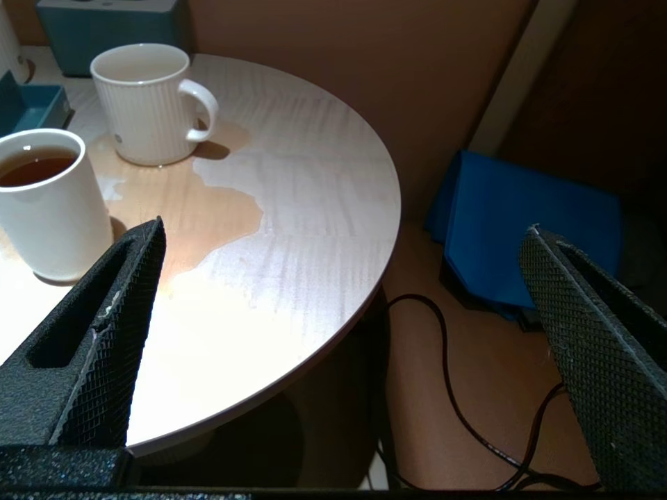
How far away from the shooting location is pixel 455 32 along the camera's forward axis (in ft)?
2.205

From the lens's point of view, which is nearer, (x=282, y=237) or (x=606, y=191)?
(x=282, y=237)

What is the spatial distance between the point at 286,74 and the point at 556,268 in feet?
1.936

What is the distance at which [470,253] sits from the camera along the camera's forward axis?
0.675 metres

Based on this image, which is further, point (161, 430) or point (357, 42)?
point (357, 42)

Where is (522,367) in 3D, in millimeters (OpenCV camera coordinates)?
(265, 165, 636)

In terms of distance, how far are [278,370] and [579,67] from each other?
2.026ft

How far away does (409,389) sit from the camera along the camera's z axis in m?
0.613

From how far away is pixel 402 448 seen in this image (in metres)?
0.580

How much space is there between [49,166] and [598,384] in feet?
1.185

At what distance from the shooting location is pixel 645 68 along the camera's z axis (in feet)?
2.063

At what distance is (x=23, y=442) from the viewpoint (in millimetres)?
60

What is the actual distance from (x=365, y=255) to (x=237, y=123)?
25.8 cm

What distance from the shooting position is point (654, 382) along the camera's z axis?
0.239 ft

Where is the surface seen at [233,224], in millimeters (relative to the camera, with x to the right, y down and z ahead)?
(-92, -23, 407)

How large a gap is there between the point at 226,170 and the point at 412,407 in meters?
0.386

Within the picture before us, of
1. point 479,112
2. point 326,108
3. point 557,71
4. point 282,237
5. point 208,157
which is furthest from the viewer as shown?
point 479,112

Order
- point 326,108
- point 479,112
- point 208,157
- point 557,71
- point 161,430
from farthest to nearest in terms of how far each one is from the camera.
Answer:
point 479,112 > point 557,71 > point 326,108 > point 208,157 > point 161,430

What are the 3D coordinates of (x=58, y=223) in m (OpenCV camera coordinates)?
(-0.193, -0.019, 0.305)

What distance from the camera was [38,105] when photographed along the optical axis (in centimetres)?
51.7

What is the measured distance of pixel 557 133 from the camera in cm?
72.5

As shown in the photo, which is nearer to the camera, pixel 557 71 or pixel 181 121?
pixel 181 121

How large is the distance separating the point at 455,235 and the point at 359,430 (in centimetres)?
39.4
